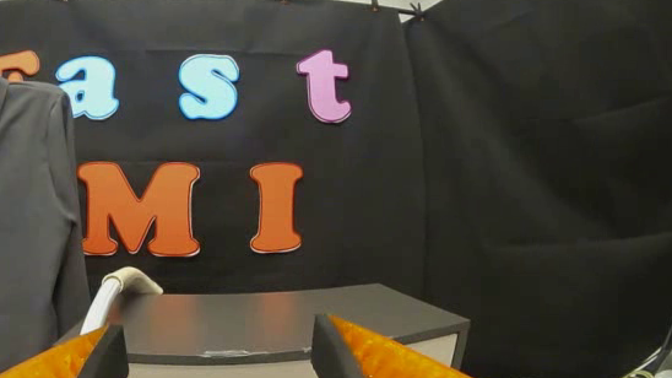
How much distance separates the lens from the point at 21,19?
1.054 metres

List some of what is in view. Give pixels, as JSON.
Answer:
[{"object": "white steamer handle", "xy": [131, 276]}]

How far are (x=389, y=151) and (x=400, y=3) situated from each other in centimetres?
80.4

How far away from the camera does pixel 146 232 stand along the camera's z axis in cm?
114.4

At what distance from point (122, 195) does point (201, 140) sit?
0.334 metres

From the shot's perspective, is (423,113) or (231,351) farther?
(423,113)

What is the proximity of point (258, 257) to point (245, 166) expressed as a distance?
34.5 centimetres

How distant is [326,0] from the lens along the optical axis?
1.497 meters

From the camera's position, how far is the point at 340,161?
140.7cm

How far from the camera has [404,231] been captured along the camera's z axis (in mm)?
1464

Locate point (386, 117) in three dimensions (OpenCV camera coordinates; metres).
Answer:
(0.199, -0.300, 1.483)

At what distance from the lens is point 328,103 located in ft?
4.638

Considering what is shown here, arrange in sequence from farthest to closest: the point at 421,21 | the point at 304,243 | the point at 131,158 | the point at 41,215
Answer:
the point at 421,21 → the point at 304,243 → the point at 131,158 → the point at 41,215

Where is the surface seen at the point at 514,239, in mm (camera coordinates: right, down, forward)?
(561, 180, 1149)

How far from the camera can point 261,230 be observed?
1290 millimetres

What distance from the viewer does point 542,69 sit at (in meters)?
1.034

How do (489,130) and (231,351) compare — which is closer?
(231,351)

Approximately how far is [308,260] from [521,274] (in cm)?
70.5
